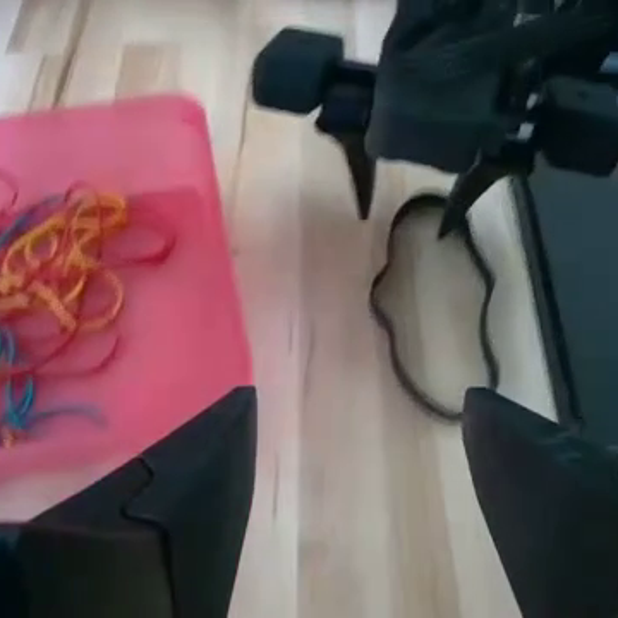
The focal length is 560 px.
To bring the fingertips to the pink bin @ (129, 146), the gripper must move 12.1 centimetres left, 3.6 centimetres up and 25.1 centimetres forward.
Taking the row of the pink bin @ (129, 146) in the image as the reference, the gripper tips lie below it.
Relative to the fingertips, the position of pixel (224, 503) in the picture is lower.
